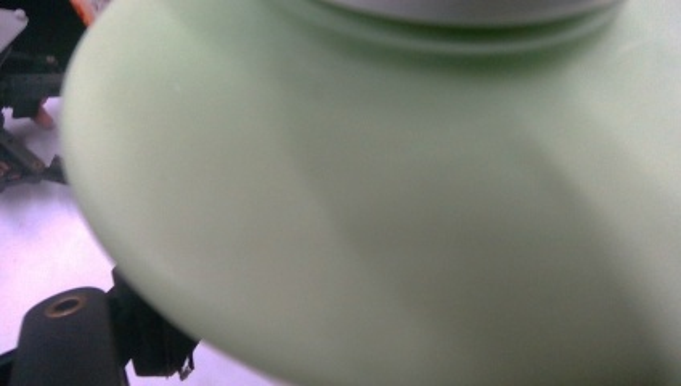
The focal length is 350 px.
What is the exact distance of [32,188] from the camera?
11.67 inches

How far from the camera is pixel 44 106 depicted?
1.005 feet

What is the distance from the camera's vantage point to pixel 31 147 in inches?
11.62

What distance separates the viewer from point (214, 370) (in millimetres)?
218

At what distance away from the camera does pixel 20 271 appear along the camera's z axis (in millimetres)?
257

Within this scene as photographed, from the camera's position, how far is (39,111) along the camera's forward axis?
11.98 inches

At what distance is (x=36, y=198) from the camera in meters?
0.291
